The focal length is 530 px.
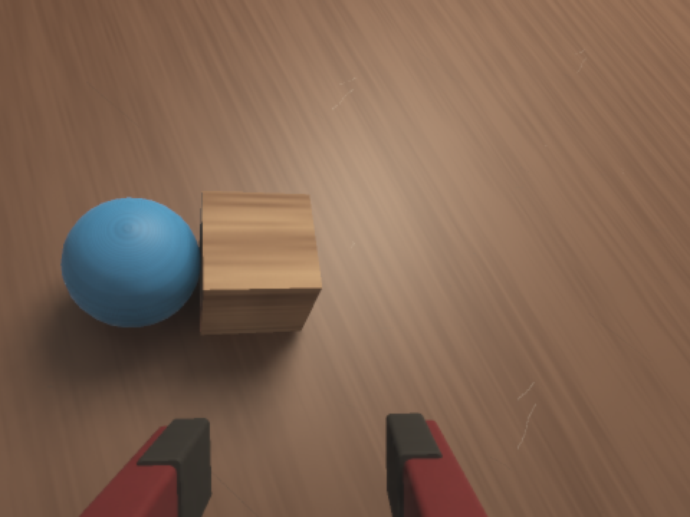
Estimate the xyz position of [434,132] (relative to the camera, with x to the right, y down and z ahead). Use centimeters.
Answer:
(4.4, -6.1, 25.7)

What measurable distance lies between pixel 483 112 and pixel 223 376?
18.9 centimetres

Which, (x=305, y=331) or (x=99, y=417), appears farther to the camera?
(x=305, y=331)

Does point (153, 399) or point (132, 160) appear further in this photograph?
point (132, 160)

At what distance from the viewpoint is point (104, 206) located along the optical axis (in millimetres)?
154

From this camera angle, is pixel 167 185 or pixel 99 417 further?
pixel 167 185

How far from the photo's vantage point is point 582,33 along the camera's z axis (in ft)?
1.112

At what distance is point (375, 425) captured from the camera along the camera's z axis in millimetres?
178

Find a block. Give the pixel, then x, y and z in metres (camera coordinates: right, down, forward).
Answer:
(256, 262), at (-0.026, 0.001, 0.158)

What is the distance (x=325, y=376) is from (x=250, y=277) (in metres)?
0.049

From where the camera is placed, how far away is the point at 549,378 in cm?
20.5

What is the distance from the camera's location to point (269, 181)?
0.217 m

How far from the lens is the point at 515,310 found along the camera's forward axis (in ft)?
0.710

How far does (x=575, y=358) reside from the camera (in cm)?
21.2

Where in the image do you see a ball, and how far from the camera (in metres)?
[130,262], 0.145 metres

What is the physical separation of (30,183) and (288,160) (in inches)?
3.80

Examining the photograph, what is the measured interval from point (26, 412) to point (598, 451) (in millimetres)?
192

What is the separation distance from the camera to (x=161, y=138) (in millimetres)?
214

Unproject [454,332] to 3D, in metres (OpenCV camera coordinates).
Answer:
(0.042, 0.028, 0.204)
